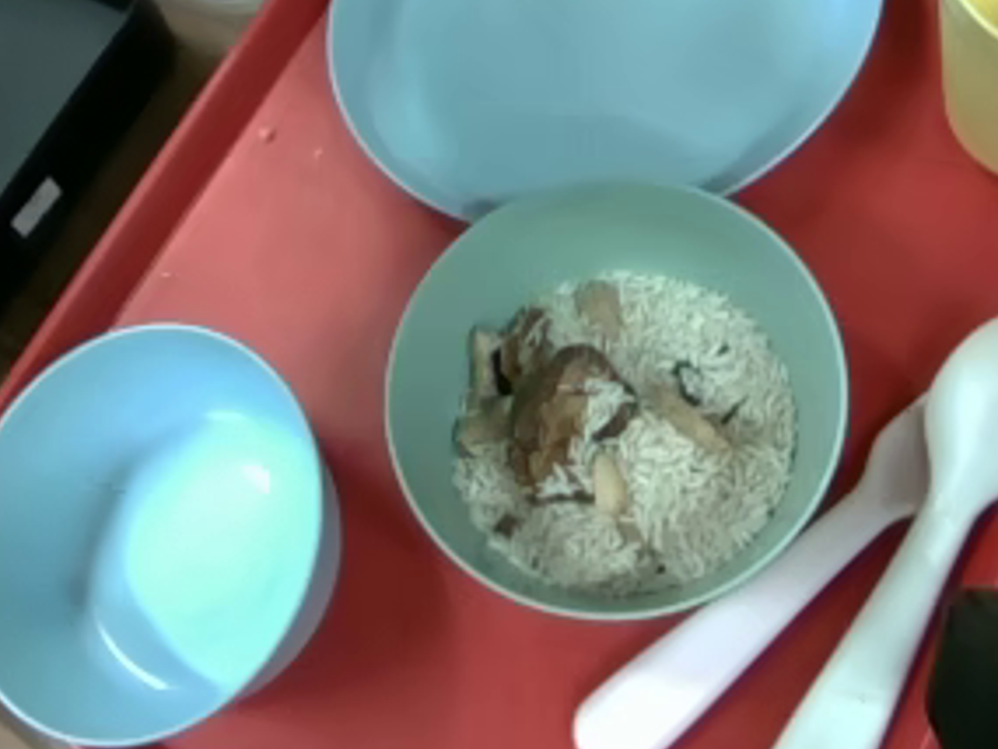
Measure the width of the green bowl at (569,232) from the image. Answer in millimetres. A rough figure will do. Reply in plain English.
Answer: 120 mm wide.
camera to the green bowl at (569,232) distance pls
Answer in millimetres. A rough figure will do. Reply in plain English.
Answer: Close to 335 mm.
